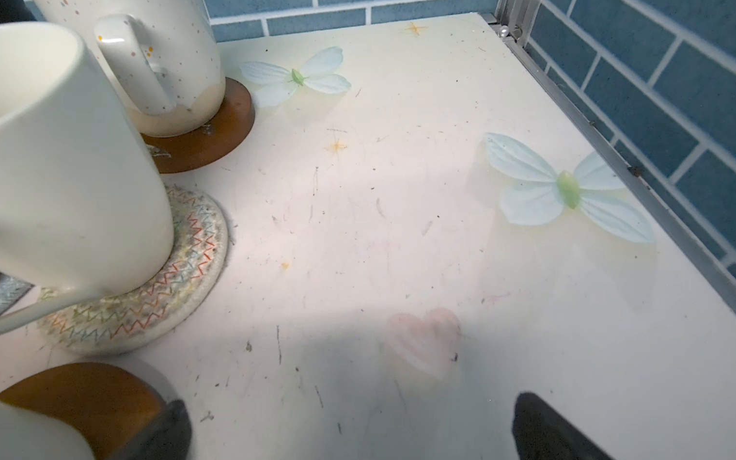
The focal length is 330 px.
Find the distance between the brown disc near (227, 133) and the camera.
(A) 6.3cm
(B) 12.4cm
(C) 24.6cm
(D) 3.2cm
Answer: (C) 24.6cm
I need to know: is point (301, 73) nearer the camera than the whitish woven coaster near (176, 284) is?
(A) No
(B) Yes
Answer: (A) No
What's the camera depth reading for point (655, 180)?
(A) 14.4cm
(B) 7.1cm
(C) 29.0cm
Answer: (C) 29.0cm
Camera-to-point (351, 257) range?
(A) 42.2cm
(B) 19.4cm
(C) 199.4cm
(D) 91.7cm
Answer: (B) 19.4cm
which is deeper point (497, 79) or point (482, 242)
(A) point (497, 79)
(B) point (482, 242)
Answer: (A) point (497, 79)
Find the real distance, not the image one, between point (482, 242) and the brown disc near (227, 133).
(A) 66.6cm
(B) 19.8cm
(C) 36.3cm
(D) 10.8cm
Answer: (B) 19.8cm
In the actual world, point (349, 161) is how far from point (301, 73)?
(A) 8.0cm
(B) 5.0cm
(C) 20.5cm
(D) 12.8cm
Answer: (D) 12.8cm
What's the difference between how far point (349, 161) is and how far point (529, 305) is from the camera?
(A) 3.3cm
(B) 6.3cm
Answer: (B) 6.3cm
